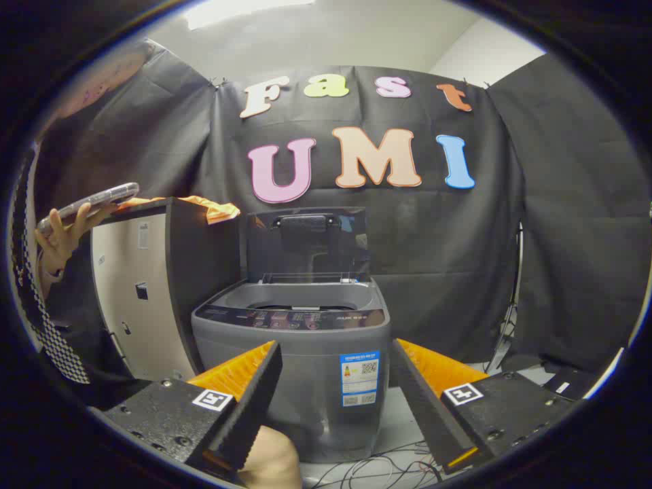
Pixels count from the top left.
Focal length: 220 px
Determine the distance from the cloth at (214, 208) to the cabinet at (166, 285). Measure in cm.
Looks like 24.8 centimetres.
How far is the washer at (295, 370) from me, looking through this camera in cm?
That's 36.9 centimetres.
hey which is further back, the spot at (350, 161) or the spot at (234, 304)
That's the spot at (350, 161).
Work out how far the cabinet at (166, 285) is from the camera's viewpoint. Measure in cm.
The camera is 37.7 centimetres from the cabinet at (166, 285).
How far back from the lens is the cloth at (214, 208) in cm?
Looks like 51.2 centimetres.
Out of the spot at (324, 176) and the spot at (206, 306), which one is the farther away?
The spot at (324, 176), by depth.
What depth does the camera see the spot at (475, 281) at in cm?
It's roughly 87.7 centimetres from the lens.
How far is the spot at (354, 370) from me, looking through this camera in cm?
I'd estimate 37.3 centimetres.
